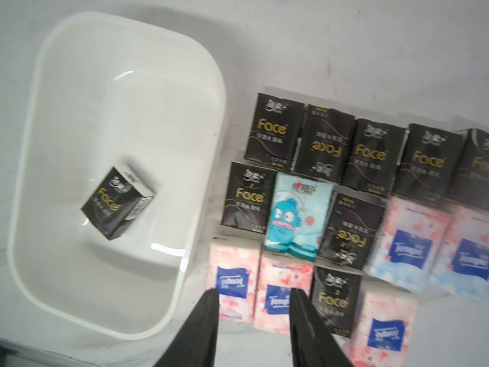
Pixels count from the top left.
Prompt: I need to line up with the storage box seen at (x=127, y=27). How far sideways? I need it in metres. Round it.
Response: left 0.10

Prompt: Still short of the storage box seen at (x=127, y=27) after the jaws advance 0.07 metres straight ahead? Reply YES or NO.
Response: YES

Prompt: Camera frame question: should the TCP go up or down to point at the storage box seen at (x=127, y=27)?
Response: up

